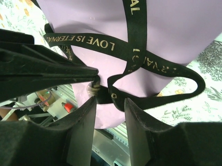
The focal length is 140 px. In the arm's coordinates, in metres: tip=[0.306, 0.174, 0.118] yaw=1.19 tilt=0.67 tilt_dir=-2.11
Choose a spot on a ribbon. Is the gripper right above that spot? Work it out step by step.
Ribbon: at (138, 52)
Going straight down, the gripper lands at: (141, 69)
Error right in the image ≈ -0.006 m
Error up in the image ≈ 0.027 m
Image right, in the arm's axes = (cos(yaw), sin(yaw)) = (cos(1.19), sin(1.19)) = (0.372, 0.928)
Image up, in the arm's axes = (-sin(yaw), cos(yaw)) = (-0.928, 0.372)
Move = error right × image right + error up × image up = -0.006 × (0.372, 0.928) + 0.027 × (-0.928, 0.372) = (-0.027, 0.004) m
New position = tip + move = (0.306, 0.174) + (-0.027, 0.004) = (0.279, 0.178) m
Distance to move = √((-0.027)² + 0.004²) = 0.027 m
Lined up (within 0.02 m)? 0.027 ≥ 0.02, so no
